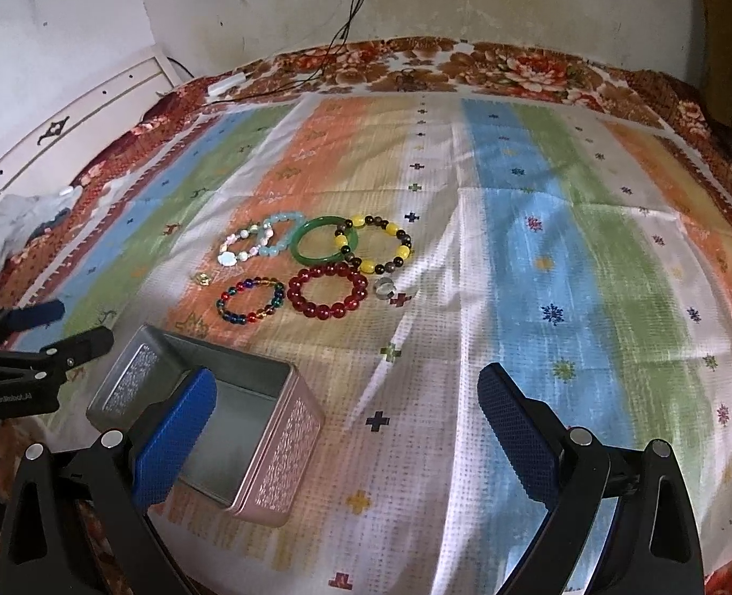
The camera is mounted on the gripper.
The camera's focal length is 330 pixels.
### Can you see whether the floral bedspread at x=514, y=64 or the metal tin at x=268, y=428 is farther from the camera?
the floral bedspread

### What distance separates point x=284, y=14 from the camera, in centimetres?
about 76.7 centimetres

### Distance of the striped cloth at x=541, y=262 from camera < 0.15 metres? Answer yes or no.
no

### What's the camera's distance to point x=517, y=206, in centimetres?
about 34.2 centimetres

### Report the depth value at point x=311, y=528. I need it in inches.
about 6.4 inches

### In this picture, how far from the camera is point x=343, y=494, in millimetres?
about 178 millimetres

